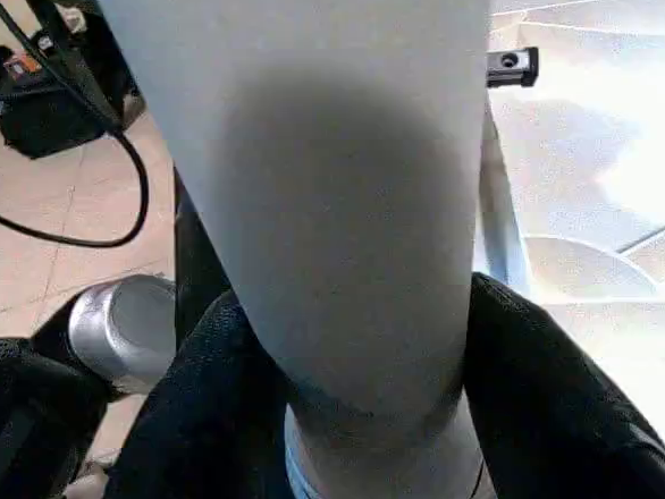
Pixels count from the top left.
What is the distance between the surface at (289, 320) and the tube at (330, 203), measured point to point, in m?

I get 0.024 m.

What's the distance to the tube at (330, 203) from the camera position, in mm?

I'd estimate 58 mm.

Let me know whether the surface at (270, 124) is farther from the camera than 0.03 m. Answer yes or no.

Yes.

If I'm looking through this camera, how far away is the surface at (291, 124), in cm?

I'd say 5.3 cm.

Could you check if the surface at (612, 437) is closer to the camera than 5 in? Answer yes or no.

Yes.

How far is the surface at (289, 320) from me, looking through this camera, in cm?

I'd say 7.3 cm.

